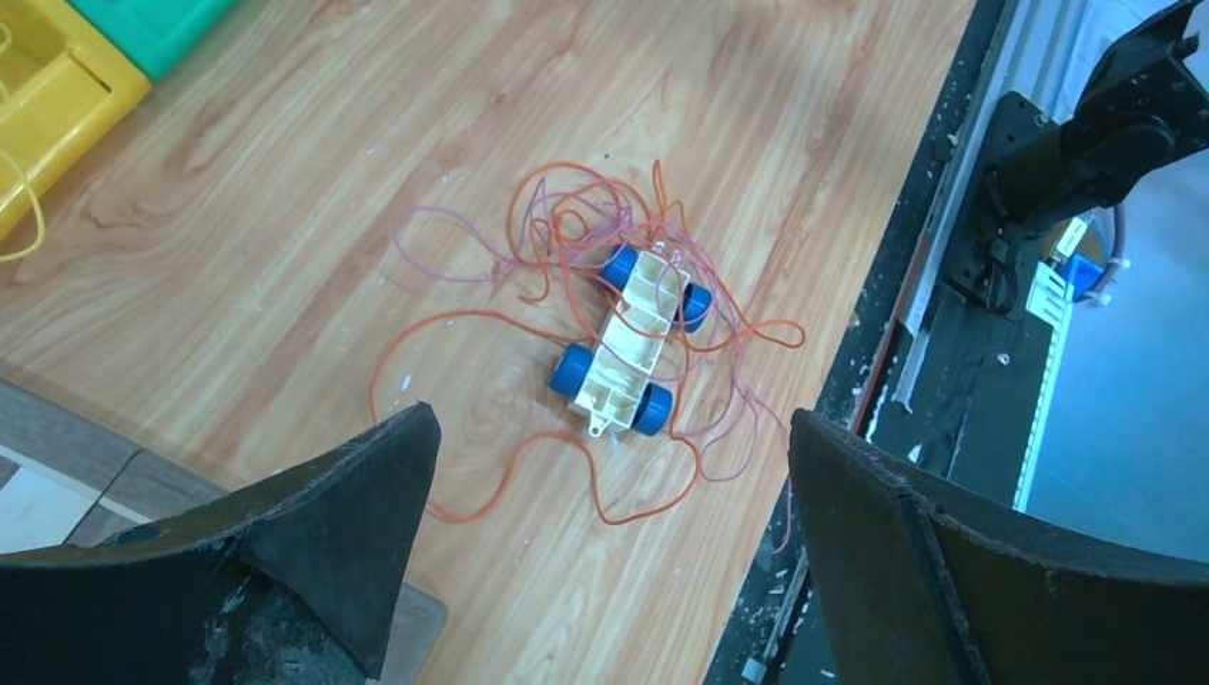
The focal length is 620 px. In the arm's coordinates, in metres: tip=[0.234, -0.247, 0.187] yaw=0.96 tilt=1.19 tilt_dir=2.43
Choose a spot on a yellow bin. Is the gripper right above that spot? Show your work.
Yellow bin: at (73, 84)
Going straight down, the gripper lands at: (516, 478)
Error right in the picture ≈ -0.202 m
Error up in the picture ≈ 0.151 m
Picture right, in the arm's axes = (cos(yaw), sin(yaw)) = (cos(0.96), sin(0.96)) = (0.574, 0.819)
Picture up, in the arm's axes = (-sin(yaw), cos(yaw)) = (-0.819, 0.574)
Move = error right * picture right + error up * picture up = -0.202 * (0.574, 0.819) + 0.151 * (-0.819, 0.574) = (-0.240, -0.079) m
New position = tip + move = (0.234, -0.247) + (-0.240, -0.079) = (-0.006, -0.326) m
Length of the move = sqrt((-0.240)^2 + (-0.079)^2) = 0.253 m
Lined up (within 0.02 m)? 0.253 >= 0.02, so no
